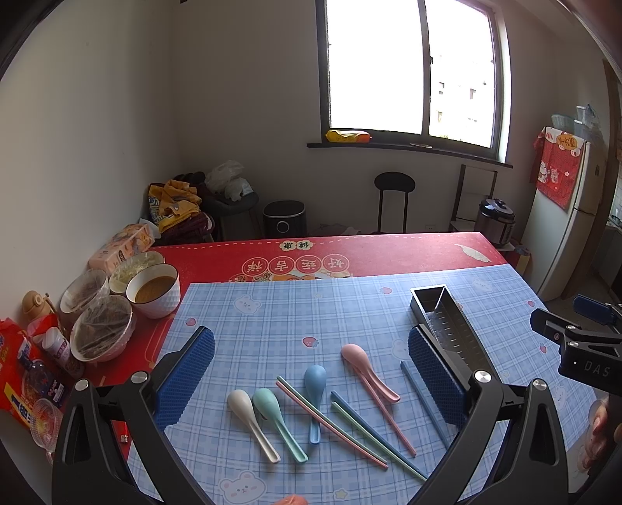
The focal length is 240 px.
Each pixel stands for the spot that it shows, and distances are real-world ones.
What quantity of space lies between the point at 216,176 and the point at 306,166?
1.674 feet

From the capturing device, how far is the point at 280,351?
0.42m

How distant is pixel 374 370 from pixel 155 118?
1379 millimetres

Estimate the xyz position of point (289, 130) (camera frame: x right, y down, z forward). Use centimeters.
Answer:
(-11.1, -71.0, 118.8)

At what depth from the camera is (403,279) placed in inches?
22.50

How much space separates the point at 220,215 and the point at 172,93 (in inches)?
33.48

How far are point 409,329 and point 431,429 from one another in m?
0.21

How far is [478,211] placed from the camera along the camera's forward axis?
1.25 metres

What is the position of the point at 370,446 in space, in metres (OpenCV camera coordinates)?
(0.089, 0.274, 0.260)

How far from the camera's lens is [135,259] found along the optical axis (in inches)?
24.51

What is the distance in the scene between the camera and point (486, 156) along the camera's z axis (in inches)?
52.85

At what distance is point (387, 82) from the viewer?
1133 mm

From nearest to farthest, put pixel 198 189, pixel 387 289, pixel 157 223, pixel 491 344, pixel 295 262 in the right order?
pixel 491 344 < pixel 387 289 < pixel 295 262 < pixel 157 223 < pixel 198 189

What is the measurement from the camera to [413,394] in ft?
1.06

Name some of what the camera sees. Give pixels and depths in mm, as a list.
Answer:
- blue checked mat (272, 311): 503 mm
- blue spoon (314, 392): 334 mm
- pink spoon (366, 369): 365 mm
- white spoon (249, 420): 294 mm
- tissue pack (121, 245): 610 mm
- teal spoon (276, 420): 298 mm

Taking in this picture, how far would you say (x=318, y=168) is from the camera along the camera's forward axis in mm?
1310

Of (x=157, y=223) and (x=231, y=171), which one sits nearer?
(x=157, y=223)

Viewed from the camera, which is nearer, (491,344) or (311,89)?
(491,344)
